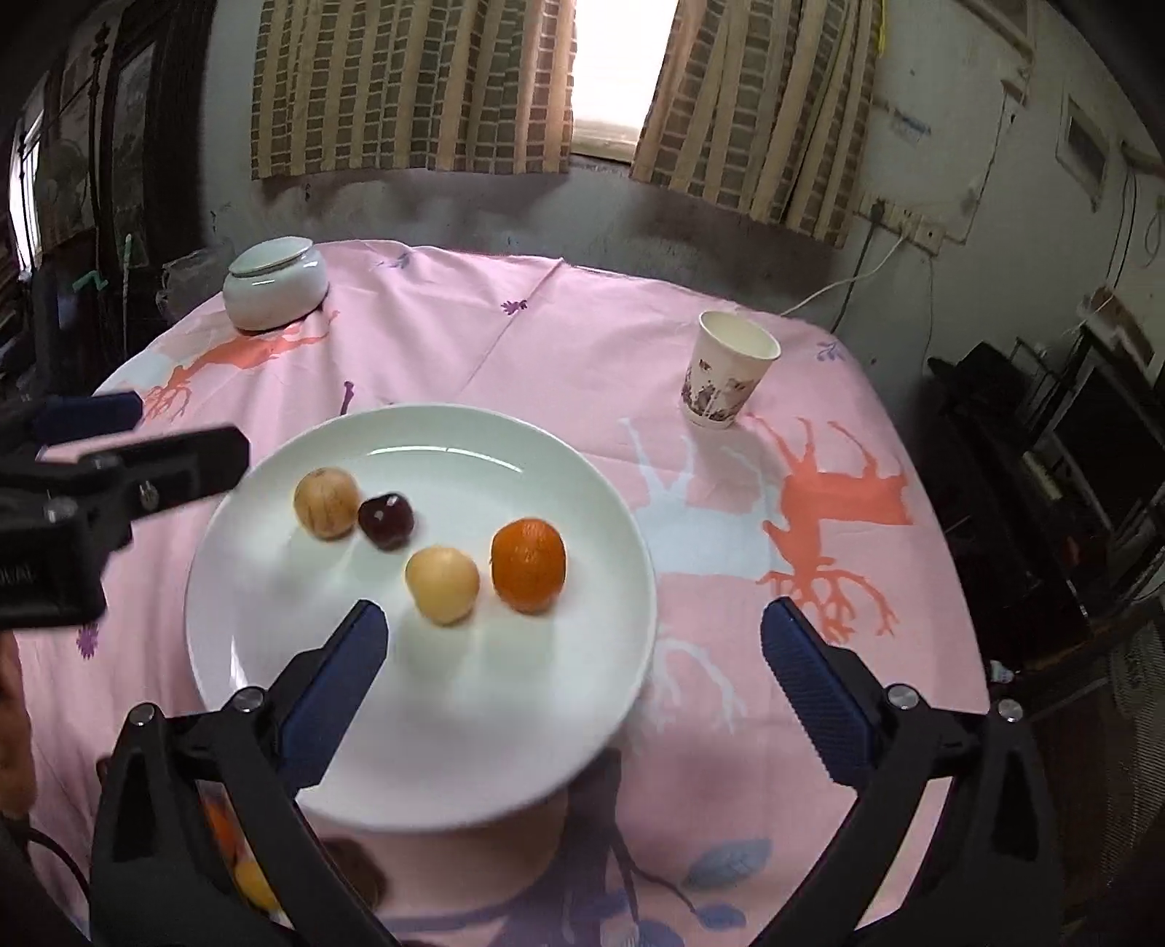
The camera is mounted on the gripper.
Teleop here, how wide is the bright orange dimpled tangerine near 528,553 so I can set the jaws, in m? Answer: The physical width of the bright orange dimpled tangerine near 528,553 comes out to 0.036m.
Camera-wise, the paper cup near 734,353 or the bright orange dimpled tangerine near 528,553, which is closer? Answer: Between the paper cup near 734,353 and the bright orange dimpled tangerine near 528,553, the one that comes first in depth is the bright orange dimpled tangerine.
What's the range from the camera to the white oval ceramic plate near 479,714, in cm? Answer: The z-distance from the camera to the white oval ceramic plate near 479,714 is 18.7cm.
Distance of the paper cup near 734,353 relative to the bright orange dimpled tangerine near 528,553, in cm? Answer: As the crow flies, the bright orange dimpled tangerine near 528,553 to the paper cup near 734,353 is 21.6cm.
